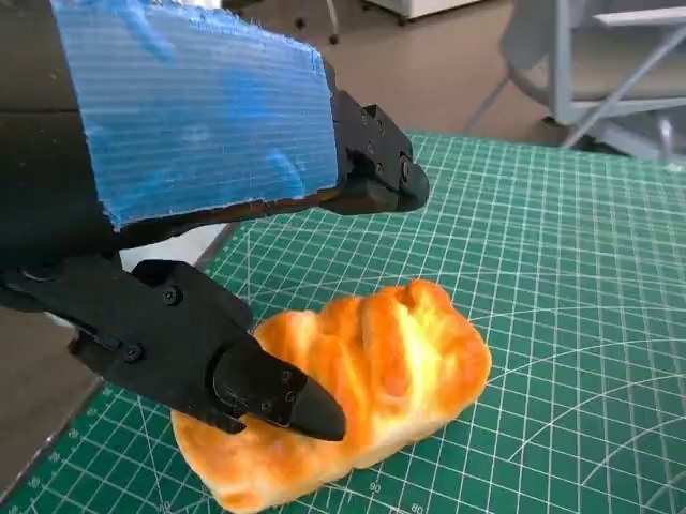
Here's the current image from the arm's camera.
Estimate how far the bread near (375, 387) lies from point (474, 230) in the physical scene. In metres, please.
About 0.138 m.

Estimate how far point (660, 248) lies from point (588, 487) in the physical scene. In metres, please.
About 0.143 m.

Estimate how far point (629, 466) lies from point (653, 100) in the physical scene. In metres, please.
About 1.179 m.

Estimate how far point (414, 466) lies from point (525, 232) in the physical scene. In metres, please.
About 0.147 m.

